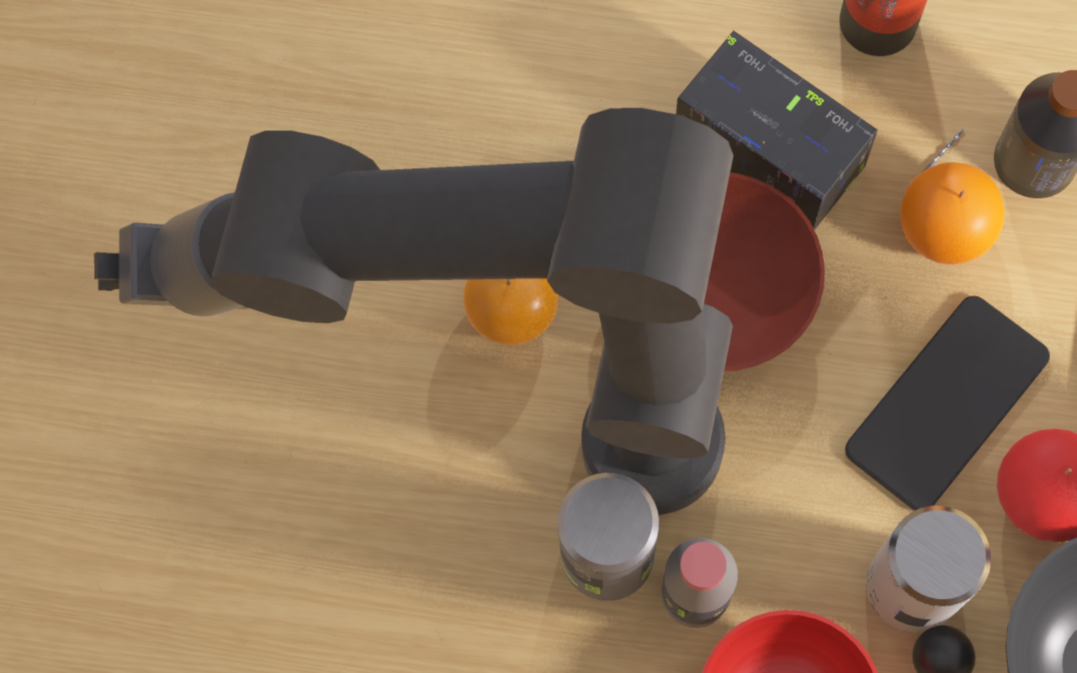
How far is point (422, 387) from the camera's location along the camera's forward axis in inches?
57.45

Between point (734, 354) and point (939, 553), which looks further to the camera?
point (734, 354)

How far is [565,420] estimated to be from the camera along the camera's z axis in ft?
4.75

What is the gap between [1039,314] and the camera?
1.46 m

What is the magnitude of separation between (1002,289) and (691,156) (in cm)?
56.8

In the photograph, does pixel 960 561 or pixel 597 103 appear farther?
pixel 597 103

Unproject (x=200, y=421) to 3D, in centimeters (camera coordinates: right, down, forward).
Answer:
(-24.6, 6.2, 145.7)

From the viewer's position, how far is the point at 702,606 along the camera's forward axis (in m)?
1.33

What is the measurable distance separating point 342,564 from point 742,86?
1.468 ft

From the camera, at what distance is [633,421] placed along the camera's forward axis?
1215 millimetres

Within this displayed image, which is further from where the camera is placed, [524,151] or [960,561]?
[524,151]

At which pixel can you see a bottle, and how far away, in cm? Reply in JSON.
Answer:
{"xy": [698, 582], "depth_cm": 129.9}

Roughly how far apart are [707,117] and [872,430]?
0.833ft

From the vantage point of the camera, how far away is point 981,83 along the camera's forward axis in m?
1.52

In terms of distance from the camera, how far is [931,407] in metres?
1.44

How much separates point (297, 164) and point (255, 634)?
45.3 centimetres

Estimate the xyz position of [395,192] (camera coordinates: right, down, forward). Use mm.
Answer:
(-75, -75, 1044)

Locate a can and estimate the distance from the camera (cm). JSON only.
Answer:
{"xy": [607, 536], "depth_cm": 130.0}

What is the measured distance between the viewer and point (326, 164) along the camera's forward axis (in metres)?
1.08
